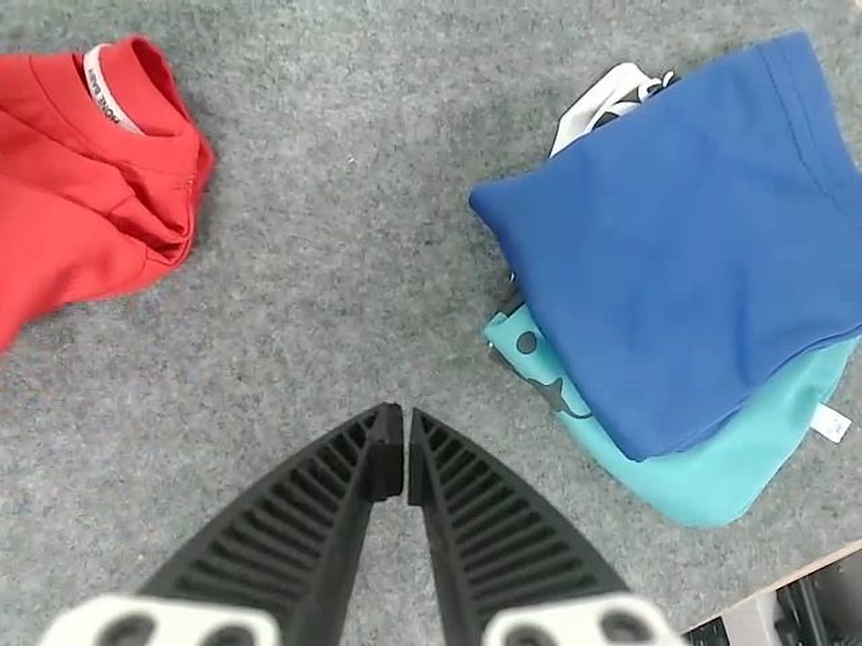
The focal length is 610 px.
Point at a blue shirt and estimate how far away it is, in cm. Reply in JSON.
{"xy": [687, 241], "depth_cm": 26.8}
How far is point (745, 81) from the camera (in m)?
0.273
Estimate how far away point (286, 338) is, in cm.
28.3
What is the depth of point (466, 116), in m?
0.310
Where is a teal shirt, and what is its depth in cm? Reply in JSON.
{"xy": [702, 473], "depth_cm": 26.4}
